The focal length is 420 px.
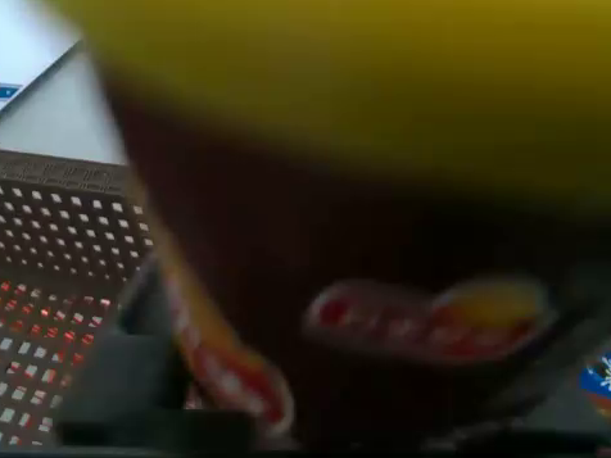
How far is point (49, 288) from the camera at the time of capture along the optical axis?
0.235 m

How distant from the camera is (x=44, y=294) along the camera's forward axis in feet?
0.764

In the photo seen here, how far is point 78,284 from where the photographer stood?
0.234 meters

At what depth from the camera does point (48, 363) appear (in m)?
0.213

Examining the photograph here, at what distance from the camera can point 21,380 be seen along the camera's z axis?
208mm

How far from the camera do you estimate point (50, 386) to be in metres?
0.208
